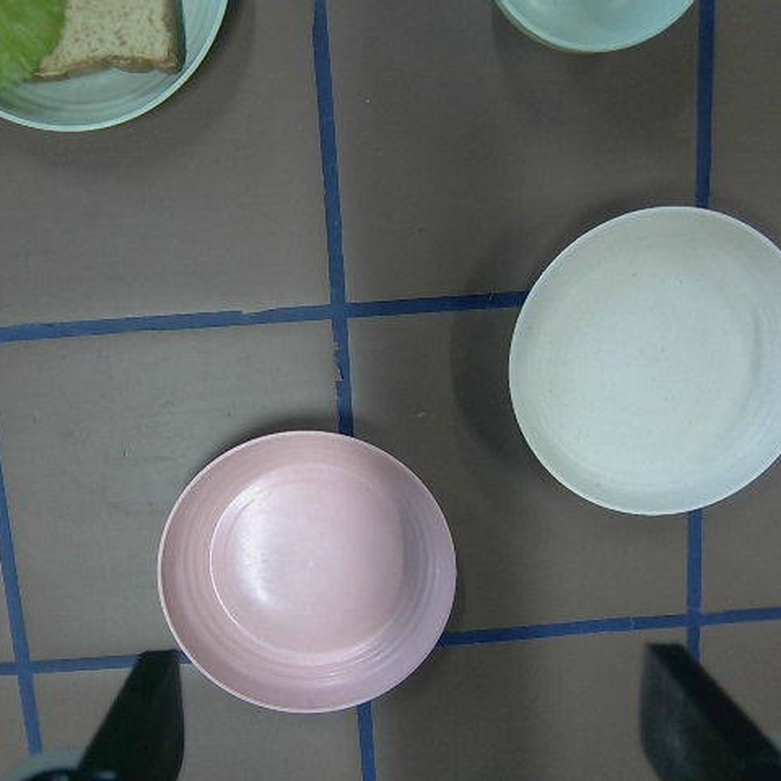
Do you think the pink plate at 308,557 is too wide for the gripper fingers if they open to 4 in? Return JSON.

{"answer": true}

Imagine someone sliding the pink plate at 308,557 over to the cream plate at 663,353. Right or left, in the image? Return JSON.

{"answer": "right"}

From this view, does the cream plate at 663,353 appear wider than 4 in? Return JSON.

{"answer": true}

To put the cream plate at 663,353 at the pink plate at 308,557, which way in the frame must it move? Answer with up or down. Return JSON.

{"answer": "down"}

